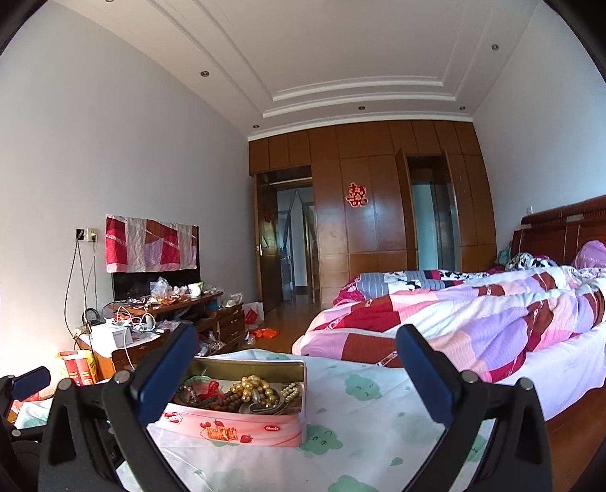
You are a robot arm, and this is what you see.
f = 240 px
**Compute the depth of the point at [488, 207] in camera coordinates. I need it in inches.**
101.0

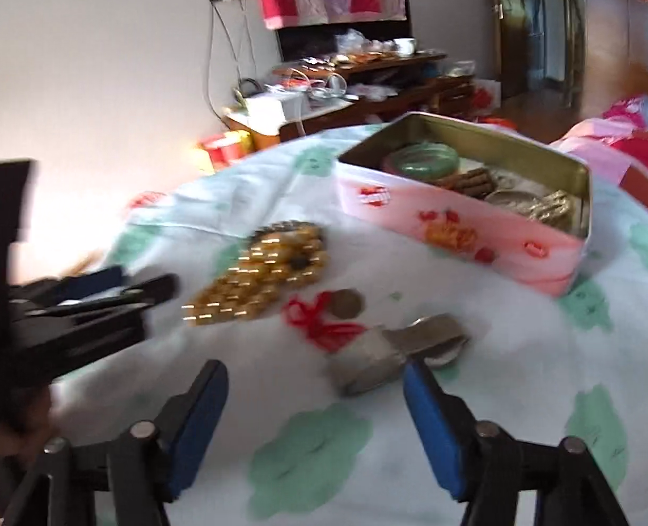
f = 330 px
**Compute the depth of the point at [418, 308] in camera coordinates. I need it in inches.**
7.4

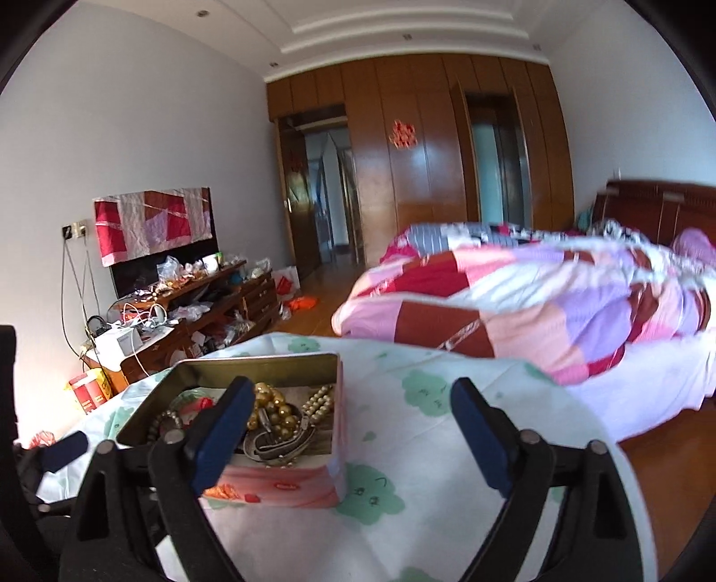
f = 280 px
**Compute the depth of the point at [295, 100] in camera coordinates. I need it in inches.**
102.6

